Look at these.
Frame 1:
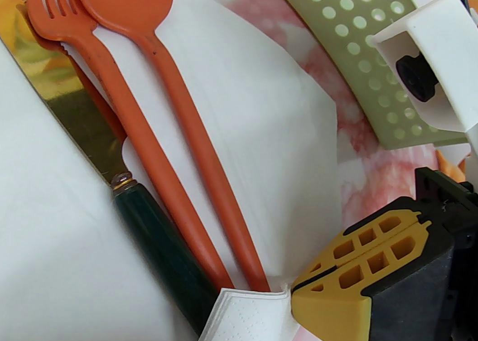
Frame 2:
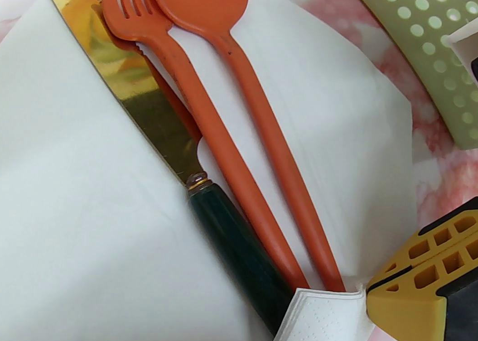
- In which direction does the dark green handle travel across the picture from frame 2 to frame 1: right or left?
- Left.
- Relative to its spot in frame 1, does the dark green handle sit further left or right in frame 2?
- Right.
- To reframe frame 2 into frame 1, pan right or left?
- Right.
